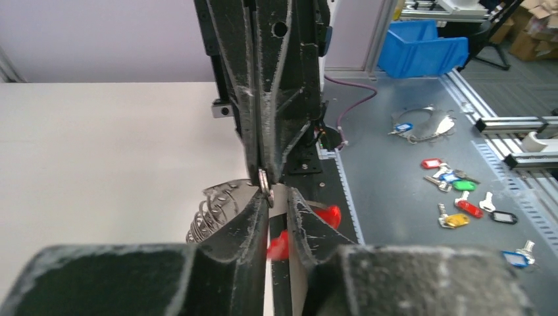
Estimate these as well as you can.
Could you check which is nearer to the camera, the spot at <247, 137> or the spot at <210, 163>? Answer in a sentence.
That would be the spot at <247, 137>.
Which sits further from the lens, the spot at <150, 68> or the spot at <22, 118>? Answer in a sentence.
The spot at <150, 68> is further away.
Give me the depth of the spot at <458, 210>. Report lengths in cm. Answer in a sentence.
It's roughly 54.1 centimetres from the lens.
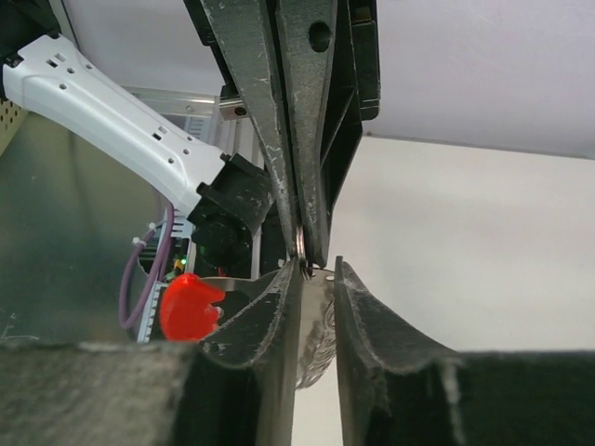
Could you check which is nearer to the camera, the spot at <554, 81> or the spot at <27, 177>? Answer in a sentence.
That would be the spot at <27, 177>.
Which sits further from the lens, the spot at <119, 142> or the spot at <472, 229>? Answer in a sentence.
The spot at <472, 229> is further away.
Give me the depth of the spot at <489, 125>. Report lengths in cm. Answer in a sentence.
It's roughly 74.9 centimetres from the lens.
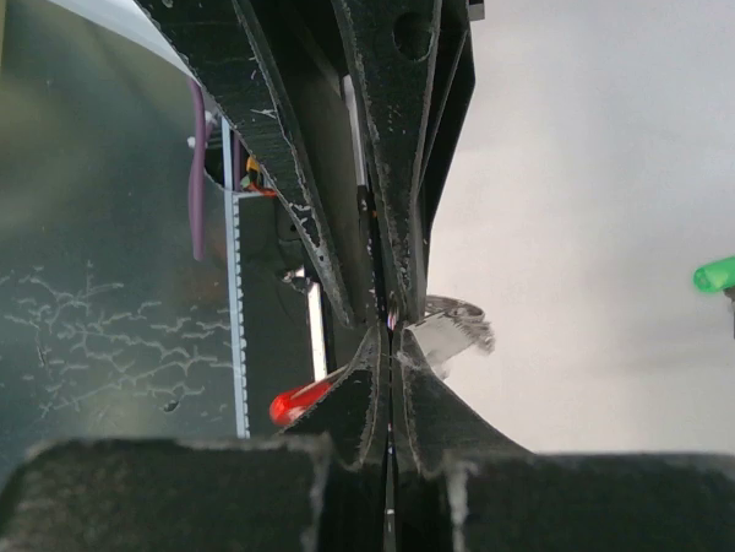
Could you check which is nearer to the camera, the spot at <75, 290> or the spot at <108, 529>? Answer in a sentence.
That would be the spot at <108, 529>.
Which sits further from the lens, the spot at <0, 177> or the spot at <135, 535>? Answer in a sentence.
The spot at <0, 177> is further away.
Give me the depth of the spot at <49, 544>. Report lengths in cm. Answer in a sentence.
It's roughly 3.1 centimetres from the lens.
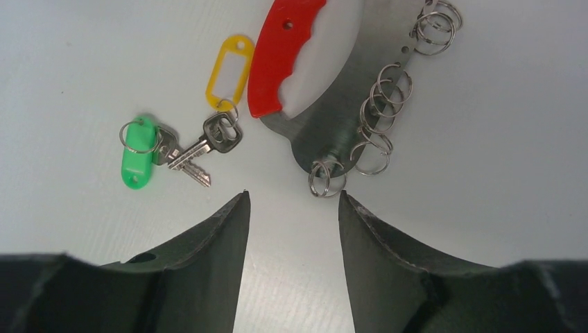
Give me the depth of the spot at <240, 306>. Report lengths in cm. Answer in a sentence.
It's roughly 20.2 centimetres from the lens.
